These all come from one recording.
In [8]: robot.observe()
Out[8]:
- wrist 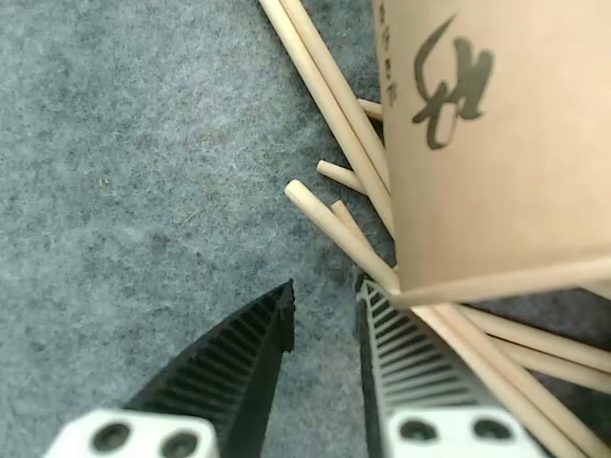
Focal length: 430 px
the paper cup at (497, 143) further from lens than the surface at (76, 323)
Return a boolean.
False
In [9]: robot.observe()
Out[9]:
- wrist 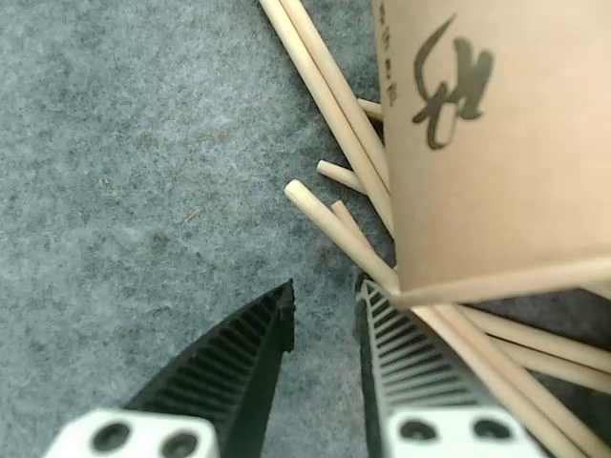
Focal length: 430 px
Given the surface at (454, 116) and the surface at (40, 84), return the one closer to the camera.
The surface at (454, 116)
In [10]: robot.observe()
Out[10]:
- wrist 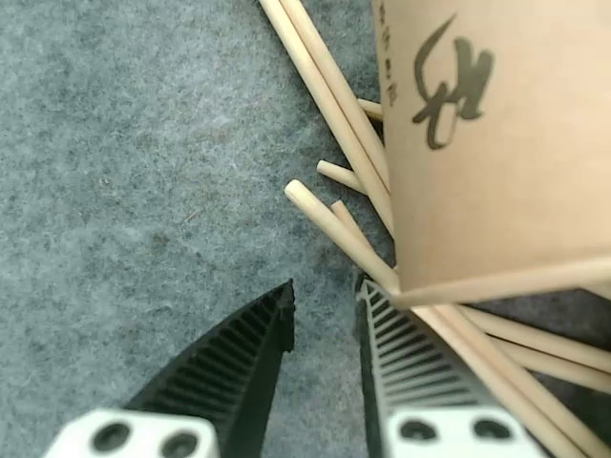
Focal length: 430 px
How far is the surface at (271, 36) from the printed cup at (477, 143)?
About 9.8 cm
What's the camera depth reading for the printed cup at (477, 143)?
About 6.7 cm
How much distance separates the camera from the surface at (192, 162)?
About 14.4 cm
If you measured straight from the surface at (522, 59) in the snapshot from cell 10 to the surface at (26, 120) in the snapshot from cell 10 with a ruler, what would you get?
About 16.2 cm
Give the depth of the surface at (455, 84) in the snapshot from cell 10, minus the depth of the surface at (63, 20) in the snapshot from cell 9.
-8.6 cm
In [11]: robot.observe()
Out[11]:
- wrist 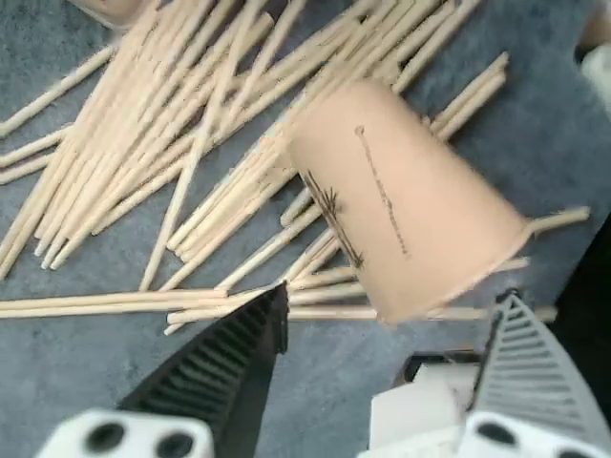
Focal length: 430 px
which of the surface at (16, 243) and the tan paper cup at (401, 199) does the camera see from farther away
The surface at (16, 243)
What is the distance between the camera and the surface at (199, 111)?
About 24.0 cm
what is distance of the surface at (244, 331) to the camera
About 10.9 cm
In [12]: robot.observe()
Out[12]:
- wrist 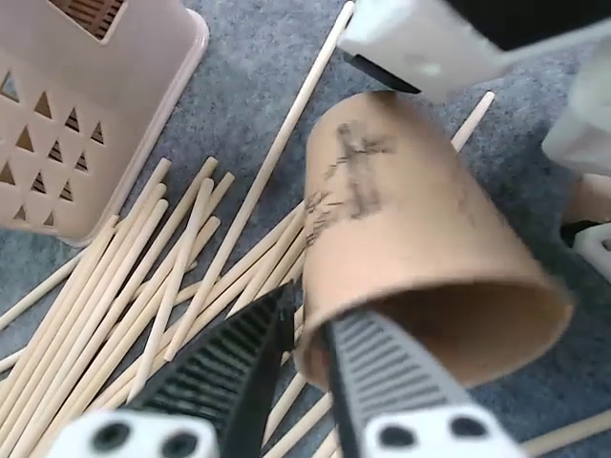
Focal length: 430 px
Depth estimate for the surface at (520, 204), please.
About 17.6 cm
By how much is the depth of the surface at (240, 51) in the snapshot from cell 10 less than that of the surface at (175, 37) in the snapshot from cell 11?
9.3 cm
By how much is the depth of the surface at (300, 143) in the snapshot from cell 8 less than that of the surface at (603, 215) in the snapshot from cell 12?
2.2 cm
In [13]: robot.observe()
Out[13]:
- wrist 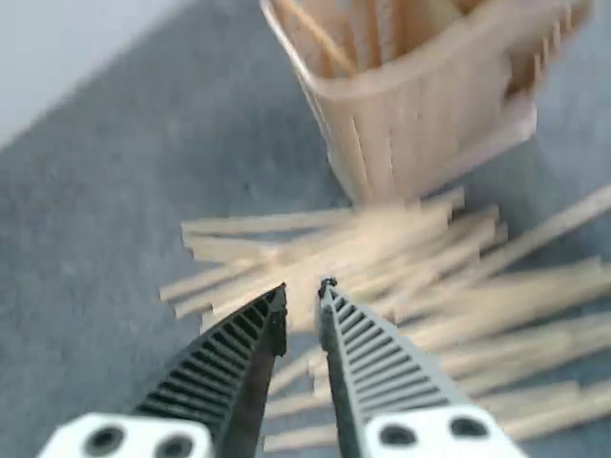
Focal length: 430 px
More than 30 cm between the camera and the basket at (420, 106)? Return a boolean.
False
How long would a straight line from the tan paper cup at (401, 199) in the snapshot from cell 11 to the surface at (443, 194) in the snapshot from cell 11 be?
About 1.5 cm
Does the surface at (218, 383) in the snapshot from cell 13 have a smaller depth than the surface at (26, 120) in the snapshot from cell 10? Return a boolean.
True
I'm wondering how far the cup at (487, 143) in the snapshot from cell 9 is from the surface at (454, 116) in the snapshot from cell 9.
About 0.8 cm
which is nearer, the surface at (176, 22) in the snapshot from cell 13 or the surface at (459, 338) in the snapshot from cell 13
The surface at (459, 338) in the snapshot from cell 13
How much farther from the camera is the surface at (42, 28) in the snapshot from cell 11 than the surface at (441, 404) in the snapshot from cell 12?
17.7 cm
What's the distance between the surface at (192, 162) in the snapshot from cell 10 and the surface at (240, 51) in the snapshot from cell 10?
About 4.0 cm
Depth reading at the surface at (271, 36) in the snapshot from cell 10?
About 14.2 cm
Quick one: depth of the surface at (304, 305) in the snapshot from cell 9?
About 13.4 cm
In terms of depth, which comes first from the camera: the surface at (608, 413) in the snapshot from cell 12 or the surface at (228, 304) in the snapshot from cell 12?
The surface at (608, 413) in the snapshot from cell 12
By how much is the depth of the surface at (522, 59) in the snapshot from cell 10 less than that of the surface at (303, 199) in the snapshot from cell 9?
6.5 cm
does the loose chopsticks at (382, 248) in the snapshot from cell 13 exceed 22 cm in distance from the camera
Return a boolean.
True
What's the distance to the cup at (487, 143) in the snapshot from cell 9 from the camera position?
About 6.5 cm
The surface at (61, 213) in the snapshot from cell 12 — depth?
About 20.5 cm
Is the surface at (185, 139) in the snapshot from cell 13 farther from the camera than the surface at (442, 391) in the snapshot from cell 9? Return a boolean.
True
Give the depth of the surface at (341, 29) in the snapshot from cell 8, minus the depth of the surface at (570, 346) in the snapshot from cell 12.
-2.4 cm
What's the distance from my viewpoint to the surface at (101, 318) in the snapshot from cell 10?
About 14.5 cm
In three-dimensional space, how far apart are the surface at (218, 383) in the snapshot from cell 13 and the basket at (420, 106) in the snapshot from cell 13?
About 15.5 cm
